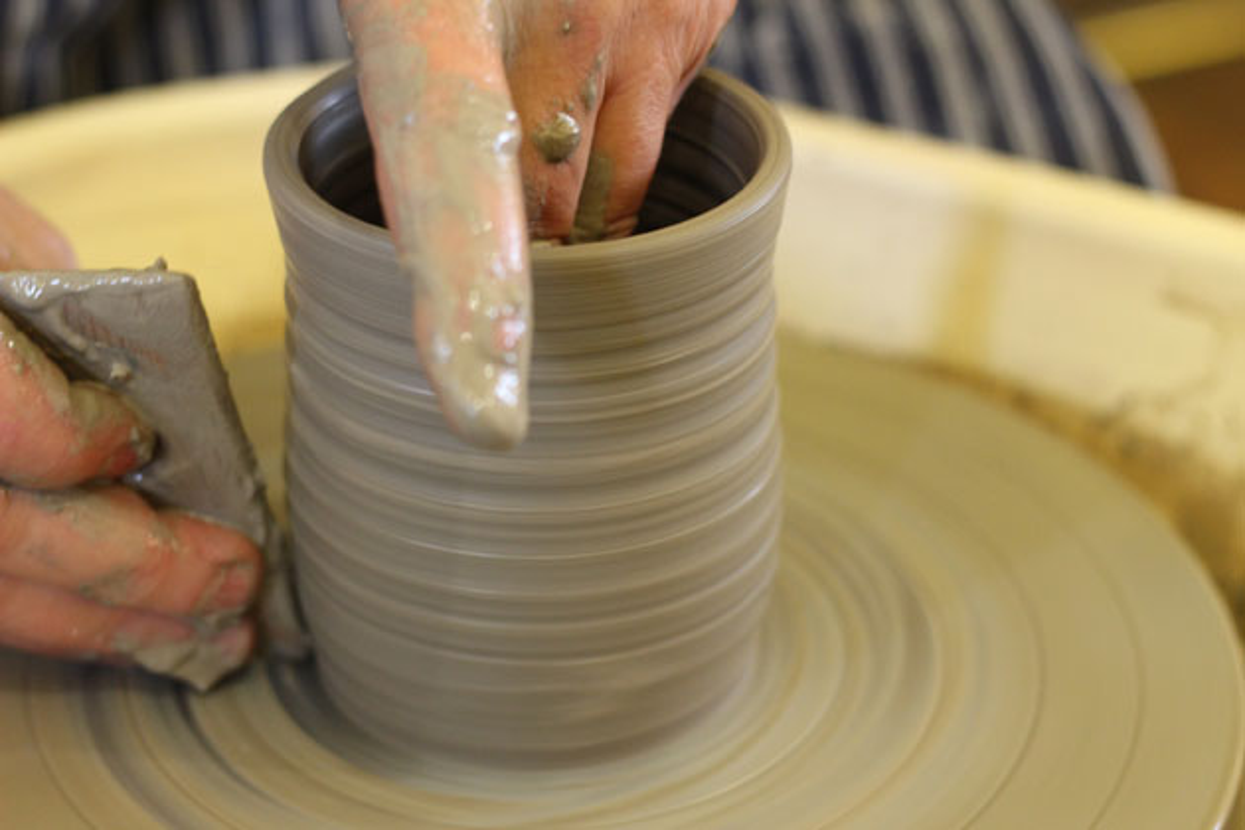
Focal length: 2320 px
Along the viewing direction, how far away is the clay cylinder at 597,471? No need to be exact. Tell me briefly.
Along the camera's viewing axis, the clay cylinder at 597,471 is 42 cm out.
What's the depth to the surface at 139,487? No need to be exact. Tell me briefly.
From the viewpoint of this photo, the surface at 139,487 is 46 cm away.
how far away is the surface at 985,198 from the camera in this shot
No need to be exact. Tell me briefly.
From where the picture was taken, the surface at 985,198 is about 61 cm away.
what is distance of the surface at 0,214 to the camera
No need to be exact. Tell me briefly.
Measured from the camera, the surface at 0,214 is 50 cm away.
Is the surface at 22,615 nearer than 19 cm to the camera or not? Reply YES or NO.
NO.
